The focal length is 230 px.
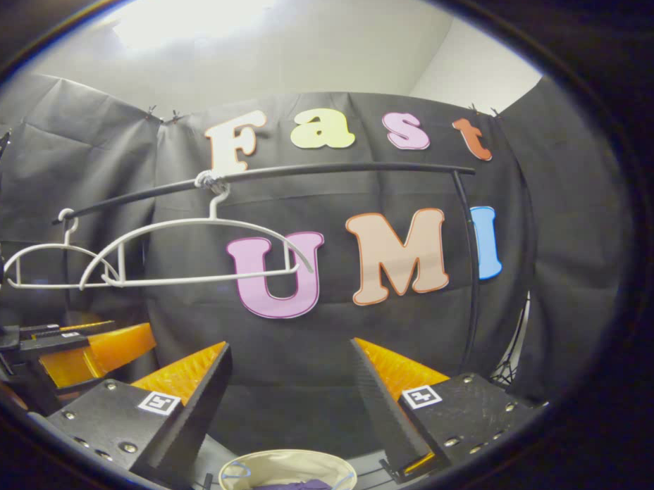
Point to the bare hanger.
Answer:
(200,279)

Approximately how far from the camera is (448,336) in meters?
0.661

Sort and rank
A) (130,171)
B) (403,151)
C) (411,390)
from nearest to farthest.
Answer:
(411,390) → (130,171) → (403,151)

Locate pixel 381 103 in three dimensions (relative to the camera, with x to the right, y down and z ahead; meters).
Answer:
(0.299, -0.758, 0.861)

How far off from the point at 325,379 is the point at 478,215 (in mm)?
841

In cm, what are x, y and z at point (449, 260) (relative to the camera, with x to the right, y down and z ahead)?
(43.1, 5.5, 69.9)

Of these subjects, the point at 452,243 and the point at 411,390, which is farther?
the point at 452,243

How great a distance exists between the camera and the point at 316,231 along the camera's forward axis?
691 millimetres

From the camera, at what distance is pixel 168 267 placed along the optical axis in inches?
24.21

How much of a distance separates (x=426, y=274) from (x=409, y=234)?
15.6 centimetres

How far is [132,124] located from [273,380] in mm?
1269

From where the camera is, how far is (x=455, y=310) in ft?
2.222

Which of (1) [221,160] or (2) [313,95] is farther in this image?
(2) [313,95]

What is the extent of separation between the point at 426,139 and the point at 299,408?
127.1 centimetres

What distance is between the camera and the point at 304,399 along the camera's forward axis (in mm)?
580

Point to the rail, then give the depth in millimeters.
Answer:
[328, 169], 356 millimeters

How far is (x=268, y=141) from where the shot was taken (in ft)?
2.509

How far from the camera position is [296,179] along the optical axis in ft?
2.366

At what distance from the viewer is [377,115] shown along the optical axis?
0.835m
